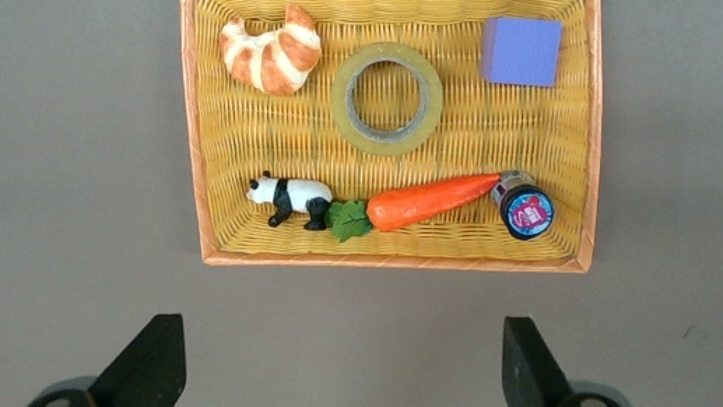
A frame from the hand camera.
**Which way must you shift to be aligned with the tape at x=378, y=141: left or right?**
right

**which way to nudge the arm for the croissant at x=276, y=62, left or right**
left

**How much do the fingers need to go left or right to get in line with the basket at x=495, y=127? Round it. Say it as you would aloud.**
fourteen centimetres to the right

